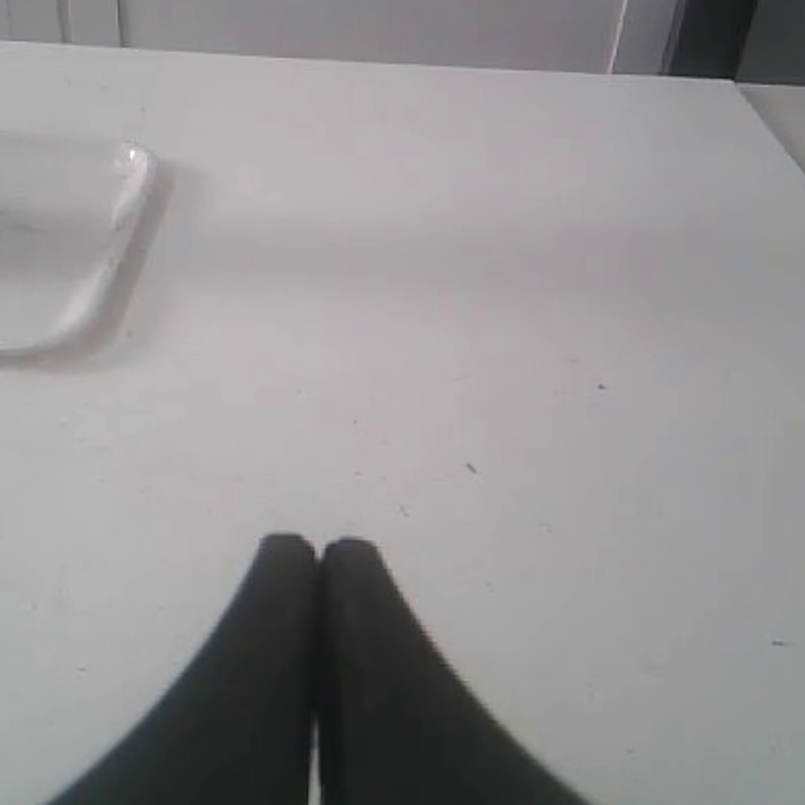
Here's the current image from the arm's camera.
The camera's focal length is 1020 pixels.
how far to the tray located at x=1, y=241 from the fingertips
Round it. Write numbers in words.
forty centimetres

